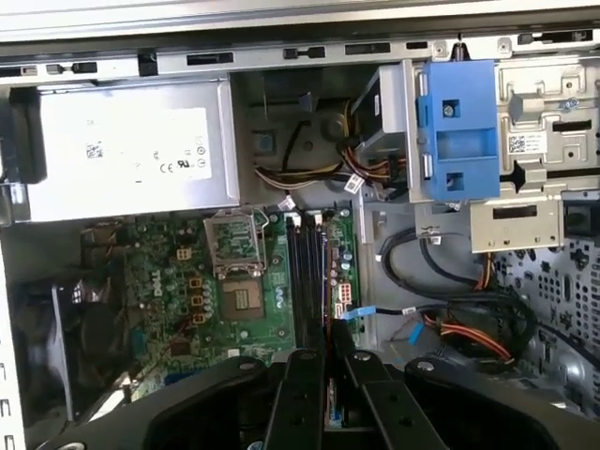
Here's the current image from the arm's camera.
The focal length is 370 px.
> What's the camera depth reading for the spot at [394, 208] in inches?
10.5 in
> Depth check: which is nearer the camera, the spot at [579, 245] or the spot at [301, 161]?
the spot at [579, 245]
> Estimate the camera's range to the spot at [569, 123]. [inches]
9.0 in
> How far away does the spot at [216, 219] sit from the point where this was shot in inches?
13.8 in
